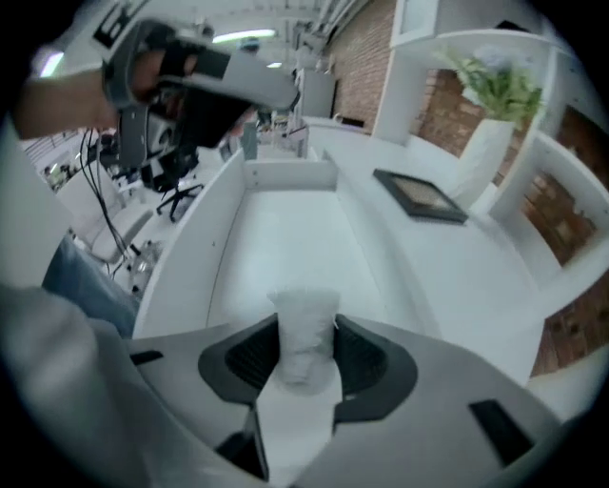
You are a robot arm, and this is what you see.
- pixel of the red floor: no red floor visible
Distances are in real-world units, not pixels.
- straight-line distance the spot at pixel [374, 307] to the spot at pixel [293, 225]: 22.0 centimetres
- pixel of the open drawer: [284, 234]
